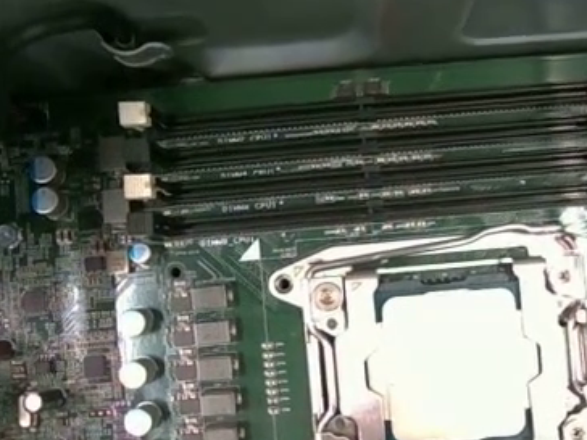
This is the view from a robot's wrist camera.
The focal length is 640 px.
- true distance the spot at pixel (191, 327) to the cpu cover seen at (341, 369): 5 centimeters.
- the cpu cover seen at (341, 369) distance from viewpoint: 18 centimeters.
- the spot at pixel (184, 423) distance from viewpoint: 18 centimeters.
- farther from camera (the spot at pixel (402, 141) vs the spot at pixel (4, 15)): The spot at pixel (402, 141).
